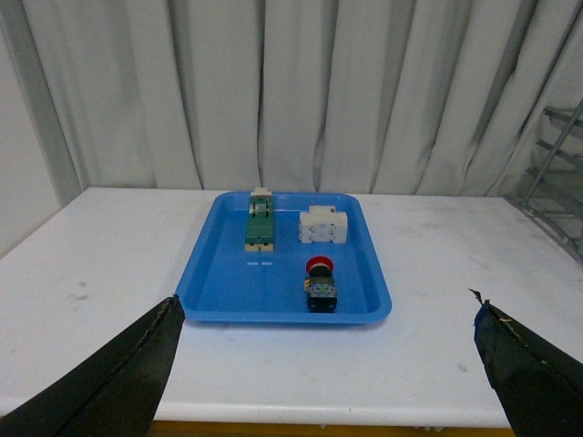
range to the surface at 499,228:
66.6 centimeters.
the surface at 52,89 camera depth:
64.6 centimeters.
distance camera to the surface at 433,45:
59.6 centimeters.
camera depth of the surface at 216,115:
66.0 centimeters.
distance from the surface at 216,115 to the surface at 499,228:
56.0 centimeters.
nearer to lens (the surface at 373,20 / the surface at 60,166):
The surface at 373,20.
